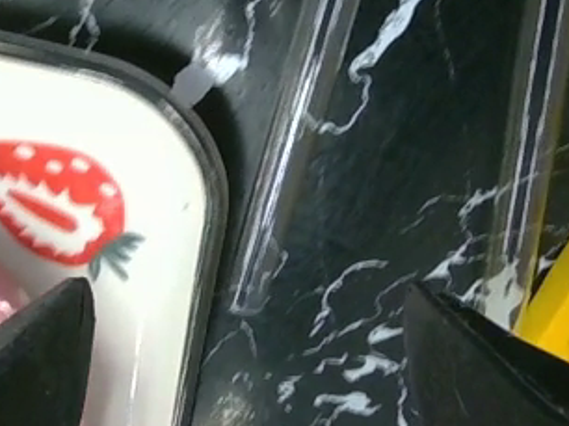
- Depth to the surface at (274, 337), please.
- About 26.9cm.
- I need to know: is the surface at (62, 268) over 11cm from the camera?
- Yes.
- How far is the surface at (170, 88) from where the picture was taken?
- About 22.4cm.
- Find the real distance, not the image one, between the surface at (205, 88) and the surface at (376, 231).
- About 7.3cm.
- For this image, is the camera closer to the surface at (502, 339) or not, when compared with the surface at (205, 88)?
- Yes.
- Can you tell how far the surface at (376, 231) is from the camera?
- About 24.3cm.
- What's the depth to the surface at (558, 142)?
- About 22.2cm.
